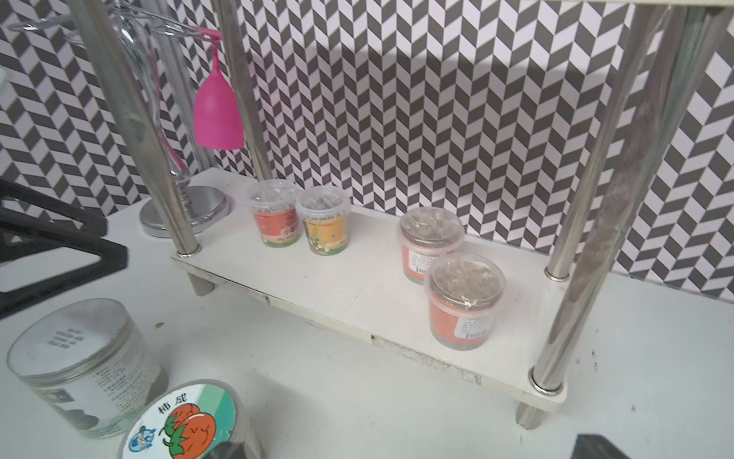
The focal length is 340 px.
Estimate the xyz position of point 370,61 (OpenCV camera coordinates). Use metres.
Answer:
(0.010, -0.249, 0.564)

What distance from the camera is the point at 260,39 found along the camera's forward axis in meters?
0.647

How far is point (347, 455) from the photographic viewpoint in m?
0.309

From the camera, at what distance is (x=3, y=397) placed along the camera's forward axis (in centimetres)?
37.6

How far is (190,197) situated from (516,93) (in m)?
0.598

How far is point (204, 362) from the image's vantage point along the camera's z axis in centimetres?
39.8

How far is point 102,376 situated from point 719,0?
0.465 m

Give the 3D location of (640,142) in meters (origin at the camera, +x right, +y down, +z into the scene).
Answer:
(0.146, -0.044, 0.175)

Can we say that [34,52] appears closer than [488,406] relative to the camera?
No

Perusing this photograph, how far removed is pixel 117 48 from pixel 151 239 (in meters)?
0.333

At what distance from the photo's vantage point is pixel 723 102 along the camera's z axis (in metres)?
0.382

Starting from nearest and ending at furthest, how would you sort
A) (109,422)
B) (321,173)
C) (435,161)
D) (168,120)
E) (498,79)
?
1. (109,422)
2. (498,79)
3. (435,161)
4. (321,173)
5. (168,120)

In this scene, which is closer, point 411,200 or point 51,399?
point 51,399

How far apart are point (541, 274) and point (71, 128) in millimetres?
806

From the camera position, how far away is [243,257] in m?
0.448

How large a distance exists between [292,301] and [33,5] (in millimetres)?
619

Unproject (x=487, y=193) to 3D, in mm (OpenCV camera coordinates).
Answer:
(206, -55, 563)

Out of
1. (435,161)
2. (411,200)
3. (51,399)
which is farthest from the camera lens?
(411,200)

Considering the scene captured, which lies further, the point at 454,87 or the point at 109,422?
the point at 454,87

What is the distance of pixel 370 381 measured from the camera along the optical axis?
371mm

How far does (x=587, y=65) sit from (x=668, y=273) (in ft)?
1.037

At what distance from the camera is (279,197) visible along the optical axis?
1.537 ft

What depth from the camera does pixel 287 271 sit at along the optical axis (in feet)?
1.392
